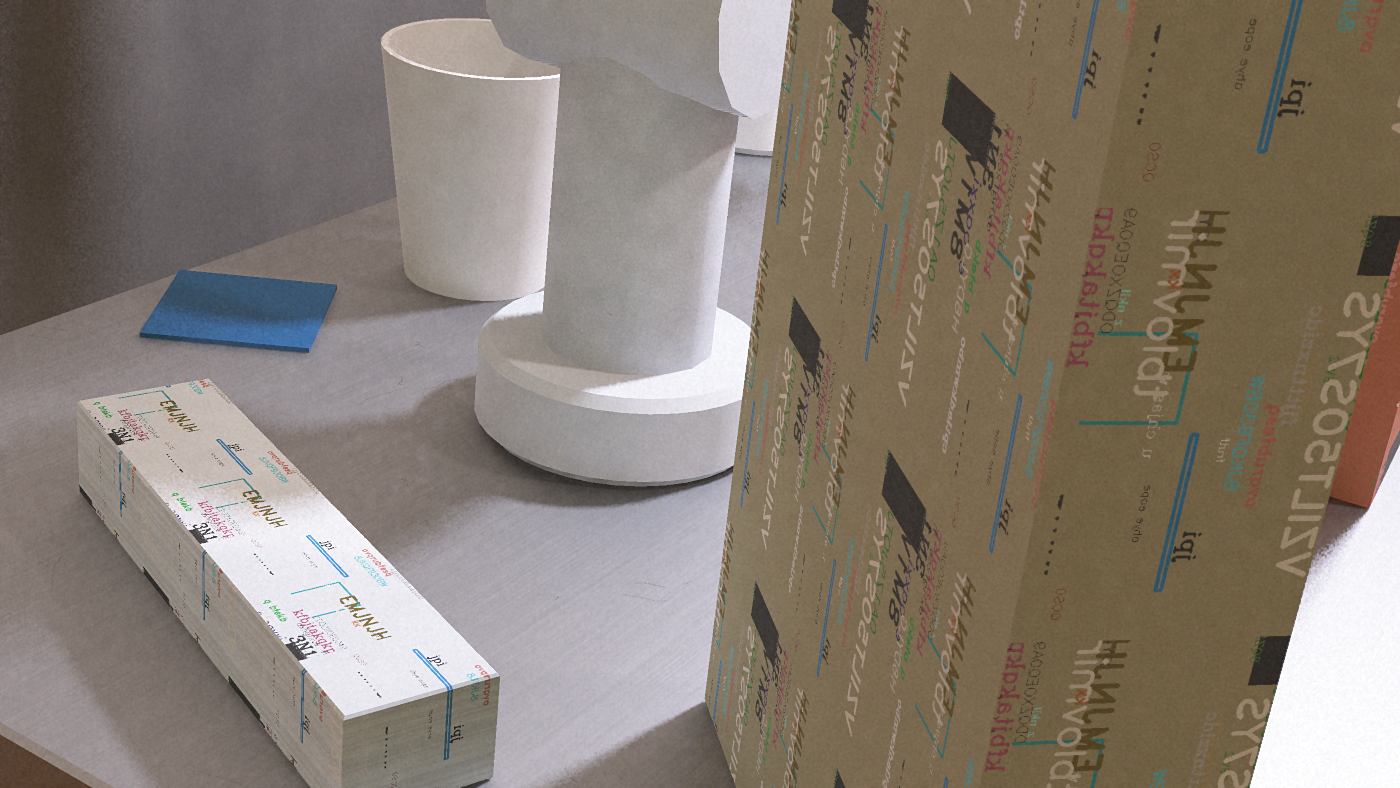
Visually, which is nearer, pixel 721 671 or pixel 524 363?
pixel 721 671

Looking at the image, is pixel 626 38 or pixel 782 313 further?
pixel 626 38

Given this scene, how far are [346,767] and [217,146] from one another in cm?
85.8

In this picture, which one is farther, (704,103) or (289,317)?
(289,317)

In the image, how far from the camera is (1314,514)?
35.4 centimetres

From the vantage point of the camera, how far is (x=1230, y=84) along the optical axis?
0.312 m

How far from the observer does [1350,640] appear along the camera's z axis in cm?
65.7

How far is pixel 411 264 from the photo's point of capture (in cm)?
84.7

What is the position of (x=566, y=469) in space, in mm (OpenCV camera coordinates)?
(-48, 27, 698)

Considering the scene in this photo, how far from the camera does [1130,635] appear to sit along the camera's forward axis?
0.358 meters

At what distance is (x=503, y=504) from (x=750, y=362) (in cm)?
17.5

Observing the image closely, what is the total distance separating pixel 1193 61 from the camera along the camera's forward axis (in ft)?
1.014

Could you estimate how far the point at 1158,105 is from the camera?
311 mm

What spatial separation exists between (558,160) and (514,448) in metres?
0.105

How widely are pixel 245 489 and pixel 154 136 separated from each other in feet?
2.298

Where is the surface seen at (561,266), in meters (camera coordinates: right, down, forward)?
(-0.050, -0.046, 0.701)

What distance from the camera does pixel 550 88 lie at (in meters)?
0.797

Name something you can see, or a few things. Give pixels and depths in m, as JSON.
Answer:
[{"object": "cup", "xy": [470, 158], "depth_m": 0.804}, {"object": "box", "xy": [287, 595], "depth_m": 0.550}]
